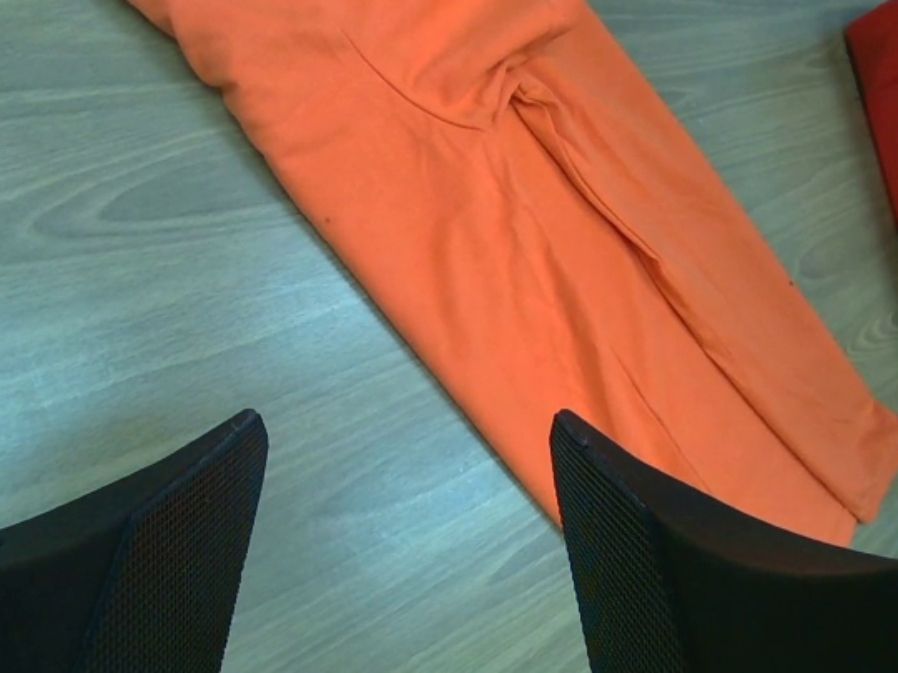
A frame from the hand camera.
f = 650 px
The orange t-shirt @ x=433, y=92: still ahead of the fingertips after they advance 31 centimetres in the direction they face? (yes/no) no
